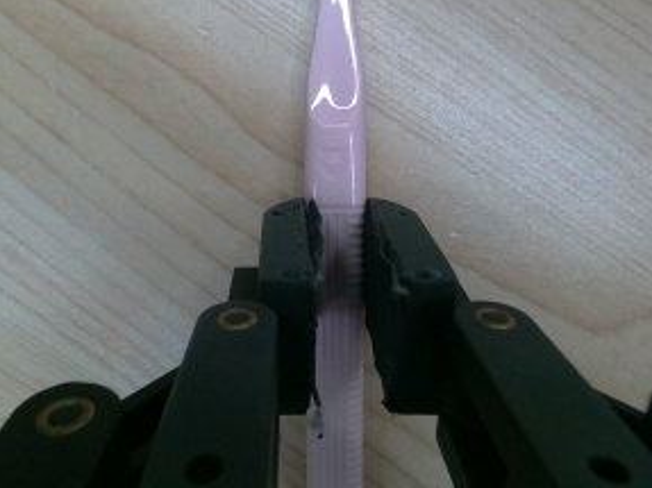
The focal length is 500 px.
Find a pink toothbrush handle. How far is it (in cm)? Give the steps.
Location: (335, 87)
Edge pixels: (310, 74), (360, 74)
Size in the image = 360 - 310 = 50 px
Physical size: about 1.0 cm
Depth = focal length * physical size / size in the image = 500 * 1.0 / 50 = 10.0 cm
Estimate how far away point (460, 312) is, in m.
0.07
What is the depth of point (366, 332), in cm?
9.3
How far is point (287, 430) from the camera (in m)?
0.10
